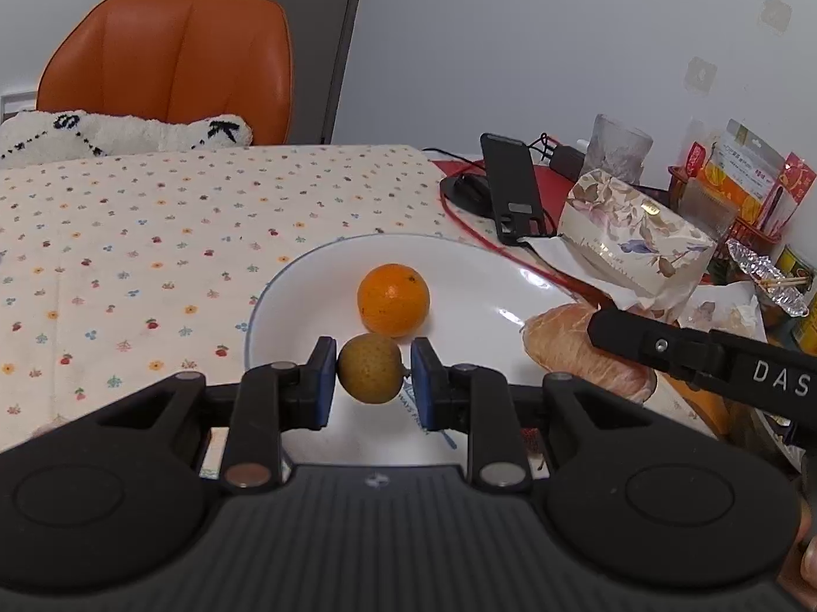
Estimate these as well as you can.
1. In a depth map coloured red for near and blue for far, would the brown kiwi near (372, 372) be bluer than the small orange near (391, 293)? Return JSON.
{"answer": "no"}
2. If the rule is 'grab the small orange near (391, 293) unless it is farther from the camera than the brown kiwi', should the small orange near (391, 293) be grabbed? Return JSON.
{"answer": "no"}
